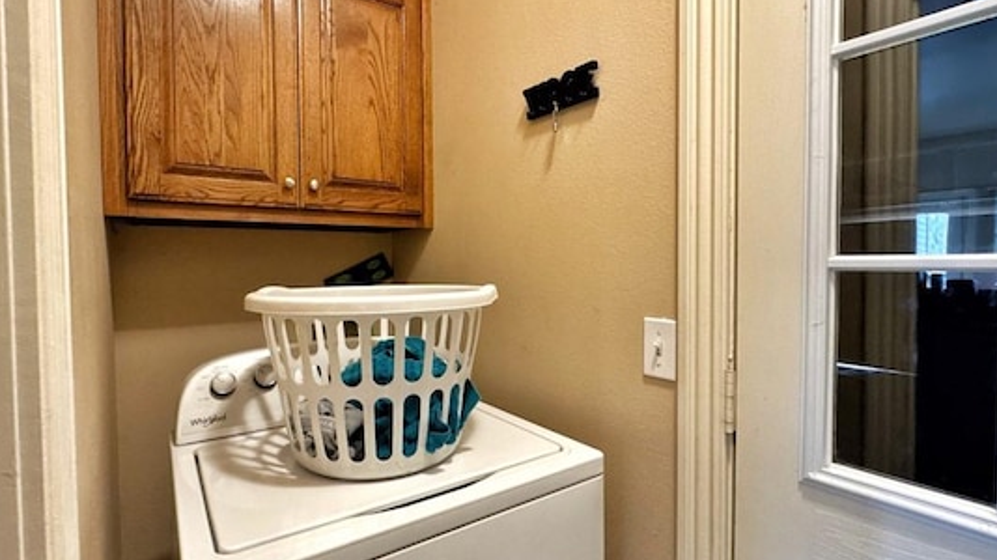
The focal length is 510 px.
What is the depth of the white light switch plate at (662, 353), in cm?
96.0
